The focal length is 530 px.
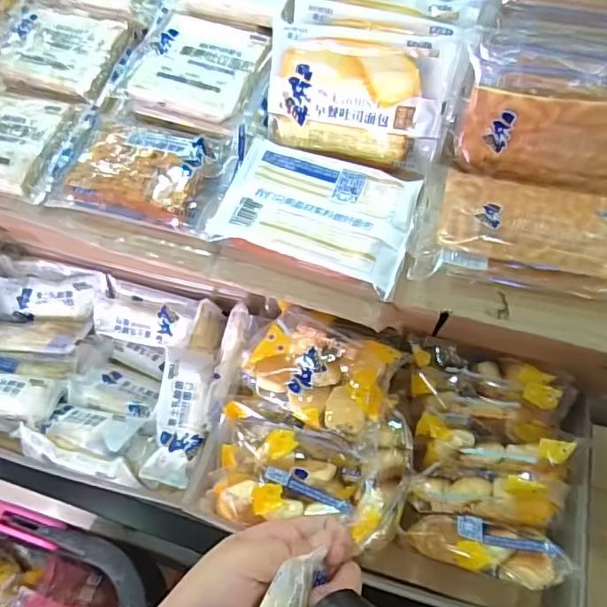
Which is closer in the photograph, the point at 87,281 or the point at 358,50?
the point at 358,50

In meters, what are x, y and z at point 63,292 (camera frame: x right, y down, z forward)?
(-0.250, -0.011, 0.554)

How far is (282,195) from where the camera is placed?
405 mm

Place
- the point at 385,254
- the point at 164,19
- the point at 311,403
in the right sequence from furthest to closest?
the point at 164,19
the point at 311,403
the point at 385,254

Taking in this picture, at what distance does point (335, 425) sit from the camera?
1.402 ft

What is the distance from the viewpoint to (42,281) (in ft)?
1.854

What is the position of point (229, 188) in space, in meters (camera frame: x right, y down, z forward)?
(-0.058, -0.090, 0.420)

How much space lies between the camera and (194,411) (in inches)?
18.86

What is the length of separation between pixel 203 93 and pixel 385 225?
0.198 meters

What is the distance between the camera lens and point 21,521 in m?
0.483

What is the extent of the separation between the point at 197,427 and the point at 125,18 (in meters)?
0.401

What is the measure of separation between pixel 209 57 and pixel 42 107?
16.2 centimetres

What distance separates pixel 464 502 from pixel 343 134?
30.7cm

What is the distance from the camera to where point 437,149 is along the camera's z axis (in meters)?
0.427

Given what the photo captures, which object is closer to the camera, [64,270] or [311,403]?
[311,403]

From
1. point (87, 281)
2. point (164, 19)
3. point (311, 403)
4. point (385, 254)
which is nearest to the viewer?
point (385, 254)

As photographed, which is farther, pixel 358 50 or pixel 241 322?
pixel 241 322

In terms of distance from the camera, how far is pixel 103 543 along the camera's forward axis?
465mm

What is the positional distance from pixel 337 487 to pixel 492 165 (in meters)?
0.286

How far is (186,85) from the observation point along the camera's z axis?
17.87 inches

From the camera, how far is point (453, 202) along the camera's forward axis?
394 mm

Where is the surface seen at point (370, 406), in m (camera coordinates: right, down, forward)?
(0.054, 0.084, 0.432)

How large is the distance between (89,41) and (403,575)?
22.45 inches
